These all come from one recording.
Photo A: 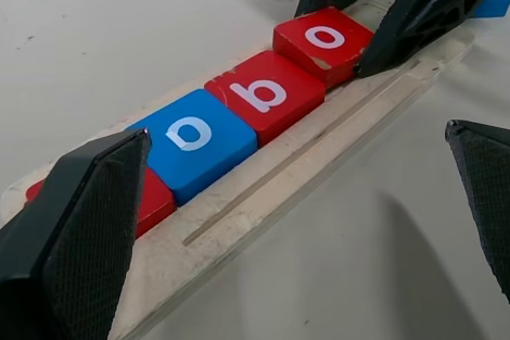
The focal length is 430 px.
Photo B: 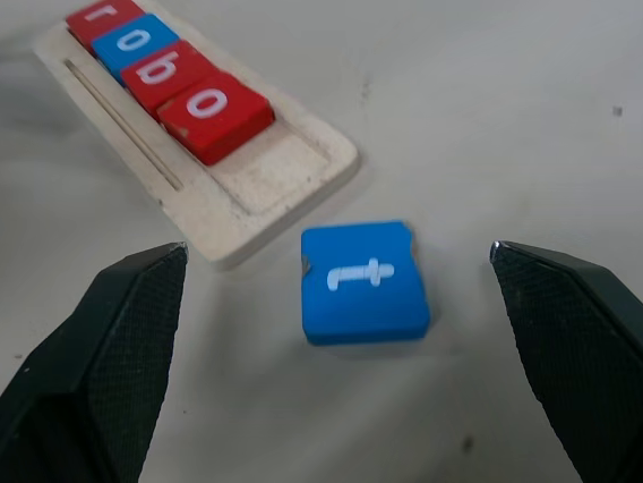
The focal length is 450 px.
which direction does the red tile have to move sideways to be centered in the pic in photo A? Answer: Right.
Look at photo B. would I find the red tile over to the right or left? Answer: Left.
